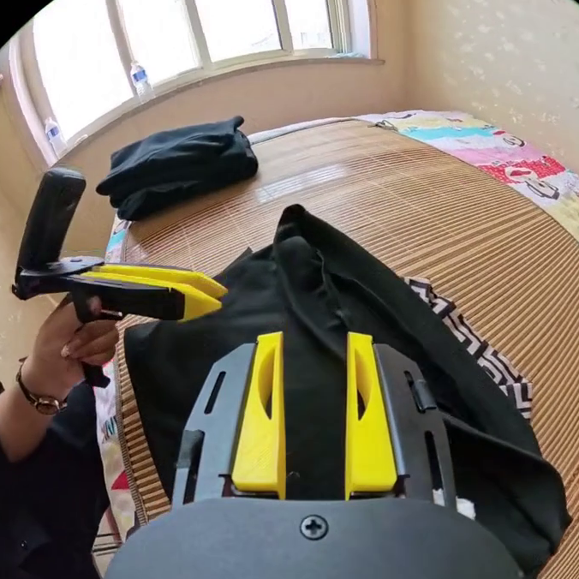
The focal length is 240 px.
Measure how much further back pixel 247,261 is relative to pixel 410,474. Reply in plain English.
The extra depth of pixel 247,261 over pixel 410,474 is 27.9 centimeters.
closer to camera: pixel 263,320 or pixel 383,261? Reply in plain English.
The nearer to the camera, of pixel 263,320 and pixel 383,261, is pixel 263,320.
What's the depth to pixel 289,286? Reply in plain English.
The estimated depth of pixel 289,286 from the camera is 27.0 centimeters.
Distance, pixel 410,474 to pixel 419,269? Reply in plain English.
From pixel 410,474 to pixel 419,269 it is 30.2 centimeters.
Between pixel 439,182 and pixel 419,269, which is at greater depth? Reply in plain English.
Of pixel 439,182 and pixel 419,269, the more remote from the camera is pixel 439,182.
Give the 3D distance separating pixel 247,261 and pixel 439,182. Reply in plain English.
Going straight from pixel 247,261 to pixel 439,182 covers 46.0 centimeters.
